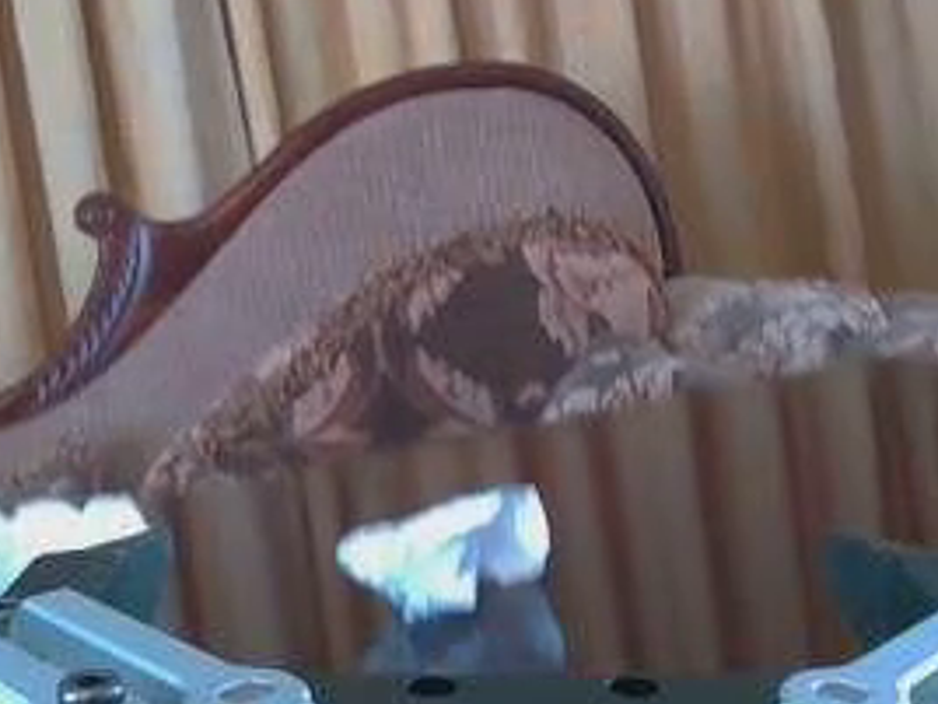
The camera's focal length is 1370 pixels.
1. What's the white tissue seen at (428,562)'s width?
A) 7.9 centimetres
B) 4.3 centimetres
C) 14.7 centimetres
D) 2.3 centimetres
B
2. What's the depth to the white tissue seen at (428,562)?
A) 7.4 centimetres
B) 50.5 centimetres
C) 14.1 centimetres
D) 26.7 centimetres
B
